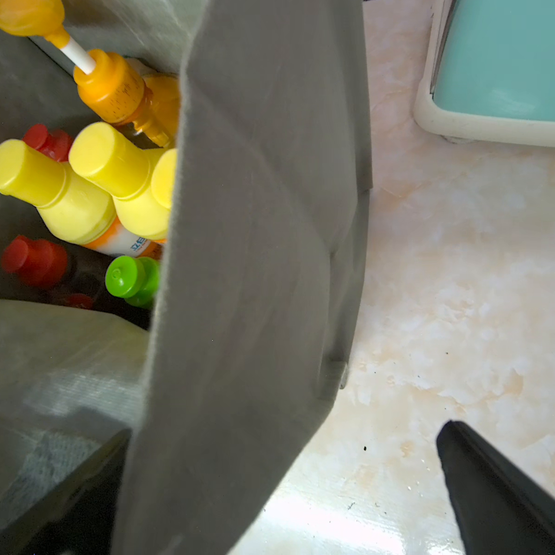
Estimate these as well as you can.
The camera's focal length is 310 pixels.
Do you know how far the fingertips are from the red cap at column 31, row 259?
A. 35.6 centimeters
B. 20.9 centimeters
C. 12.3 centimeters
B

